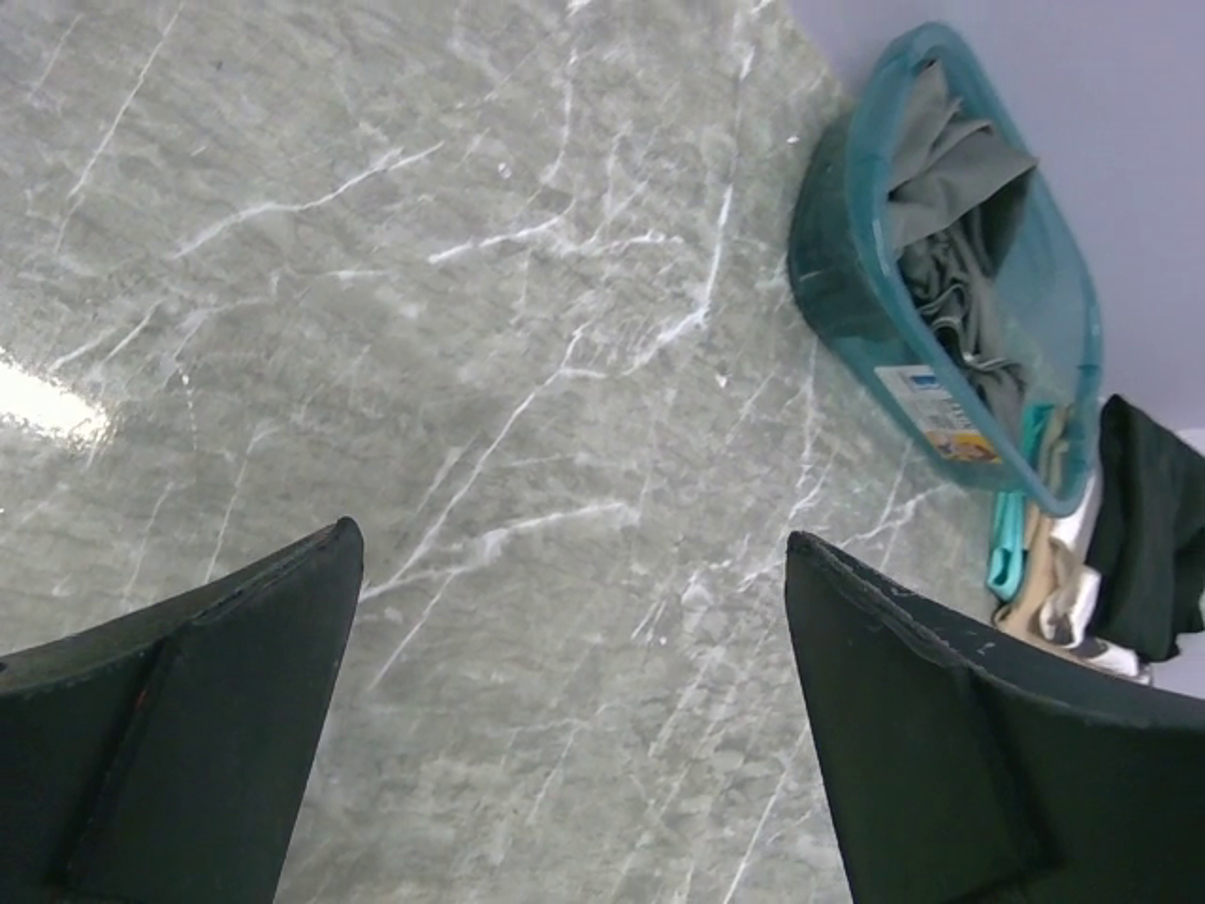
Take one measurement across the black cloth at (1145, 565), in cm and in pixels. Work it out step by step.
Real size: about 22.4 cm
Edges: (1145, 415), (1145, 658)
Size in the image = 658 - 415 = 243 px
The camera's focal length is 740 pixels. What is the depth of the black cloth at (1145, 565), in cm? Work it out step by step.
Depth = focal length * real size / size in the image = 740 * 22.4 / 243 = 68.2 cm
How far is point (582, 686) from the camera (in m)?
0.37
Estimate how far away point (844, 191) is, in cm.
46.2
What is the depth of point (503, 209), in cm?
35.6
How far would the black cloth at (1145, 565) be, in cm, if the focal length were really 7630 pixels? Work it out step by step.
Depth = focal length * real size / size in the image = 7630 * 22.4 / 243 = 703.3 cm
